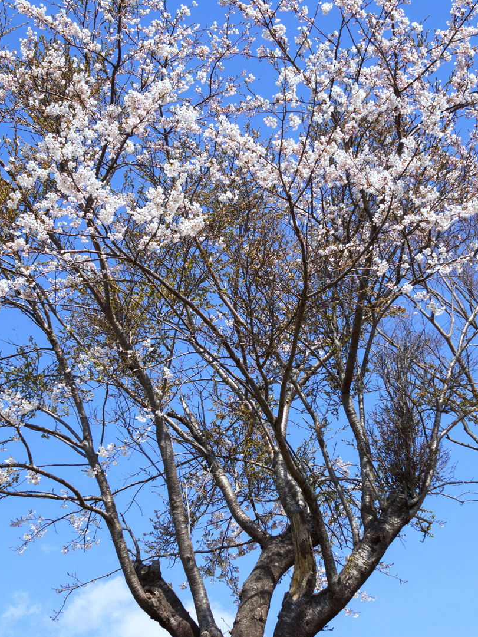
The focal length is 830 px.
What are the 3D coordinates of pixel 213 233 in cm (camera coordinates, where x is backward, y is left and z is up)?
(-1108, 34, 112)

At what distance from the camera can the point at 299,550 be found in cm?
1070

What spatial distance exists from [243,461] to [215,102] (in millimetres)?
5231

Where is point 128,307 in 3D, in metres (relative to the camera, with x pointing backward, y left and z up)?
(-10.77, 1.42, 0.13)

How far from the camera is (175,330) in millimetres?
11332

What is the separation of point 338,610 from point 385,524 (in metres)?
1.30

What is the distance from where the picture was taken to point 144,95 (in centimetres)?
956

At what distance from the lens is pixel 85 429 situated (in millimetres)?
11402

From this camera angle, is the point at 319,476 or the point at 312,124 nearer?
the point at 312,124

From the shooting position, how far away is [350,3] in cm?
1001

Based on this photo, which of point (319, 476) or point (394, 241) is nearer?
point (394, 241)

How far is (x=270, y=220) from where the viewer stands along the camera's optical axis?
11.8m

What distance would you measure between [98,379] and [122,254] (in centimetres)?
300

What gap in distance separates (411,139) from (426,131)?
0.67 meters

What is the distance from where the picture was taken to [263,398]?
9649mm

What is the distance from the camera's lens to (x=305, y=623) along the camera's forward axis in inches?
419

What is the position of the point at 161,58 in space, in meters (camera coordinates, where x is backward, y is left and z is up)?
(-11.66, 1.05, 3.55)

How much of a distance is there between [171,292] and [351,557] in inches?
171

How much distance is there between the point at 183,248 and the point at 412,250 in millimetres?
3041

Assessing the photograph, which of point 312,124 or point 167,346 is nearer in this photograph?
point 312,124

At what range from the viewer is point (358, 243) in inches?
403
